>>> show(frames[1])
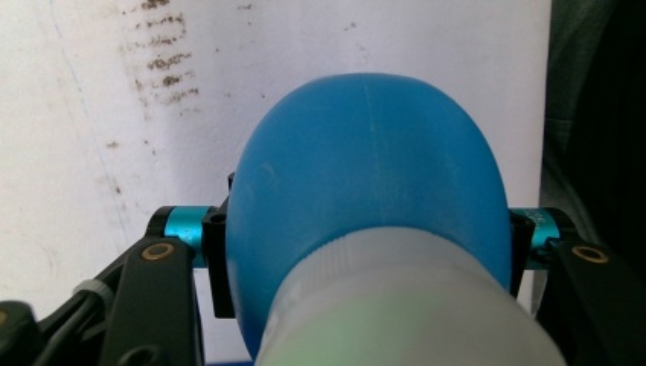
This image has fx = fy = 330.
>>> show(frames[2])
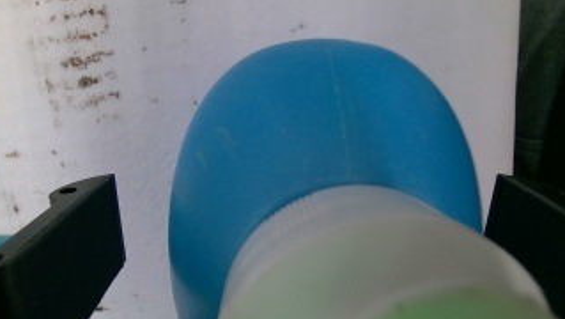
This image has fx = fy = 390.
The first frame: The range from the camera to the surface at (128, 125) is 9 inches.
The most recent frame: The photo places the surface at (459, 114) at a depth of 9 inches.
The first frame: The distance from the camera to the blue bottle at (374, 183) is 3 inches.
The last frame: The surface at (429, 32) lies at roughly 9 inches from the camera.
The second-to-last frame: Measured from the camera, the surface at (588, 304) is 3 inches away.
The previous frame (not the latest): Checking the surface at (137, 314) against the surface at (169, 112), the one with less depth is the surface at (137, 314).
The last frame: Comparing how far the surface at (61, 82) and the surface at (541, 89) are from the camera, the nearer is the surface at (61, 82).
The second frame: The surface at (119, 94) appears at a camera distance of 8 inches.
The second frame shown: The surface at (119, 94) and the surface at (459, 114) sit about 8 inches from each other.
